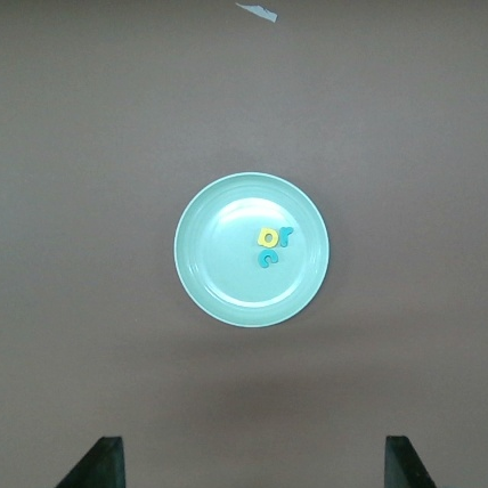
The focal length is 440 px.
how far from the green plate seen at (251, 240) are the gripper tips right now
The distance separating the green plate from the fingertips is 43.6cm.
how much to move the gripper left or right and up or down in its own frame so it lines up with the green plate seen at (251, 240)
The alignment correction needed for the green plate seen at (251, 240) in the gripper's own frame is 3.3cm to the left and 7.6cm up.
